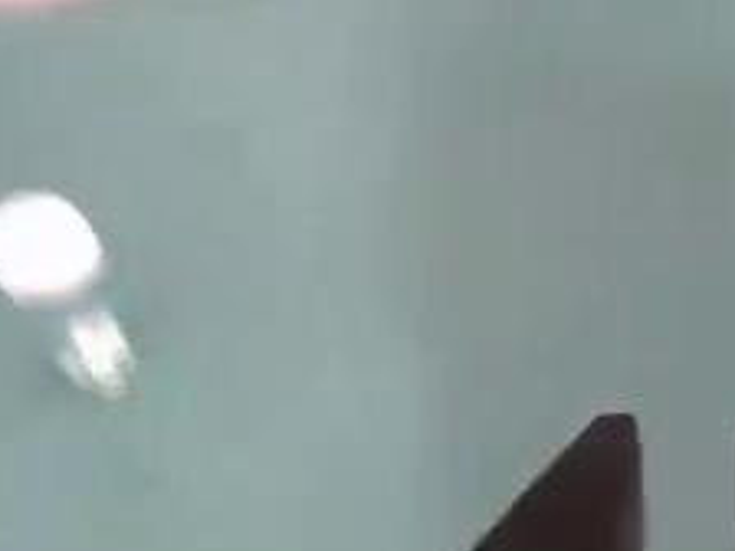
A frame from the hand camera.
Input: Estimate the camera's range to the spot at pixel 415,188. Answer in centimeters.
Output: 39.3 cm
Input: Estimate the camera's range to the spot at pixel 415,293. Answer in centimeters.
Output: 36.4 cm
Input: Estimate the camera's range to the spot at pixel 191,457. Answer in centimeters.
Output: 33.3 cm
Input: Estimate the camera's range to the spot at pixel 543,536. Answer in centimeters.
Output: 7.6 cm
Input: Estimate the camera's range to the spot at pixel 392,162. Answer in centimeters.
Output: 40.3 cm
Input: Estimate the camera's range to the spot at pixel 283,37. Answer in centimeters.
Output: 44.9 cm
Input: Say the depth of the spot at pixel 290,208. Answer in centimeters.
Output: 39.2 cm
